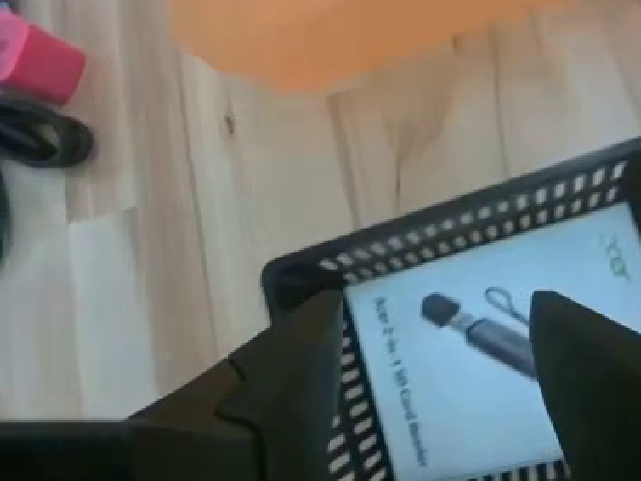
To put the red-pink plug near (24, 60) where the white printed card near (502, 357) is, should it go right or left in the photo? Answer: Right.
Which way does the white printed card near (502, 357) have to go in the picture to reach the red-pink plug near (24, 60)? Up or down? Answer: Up.
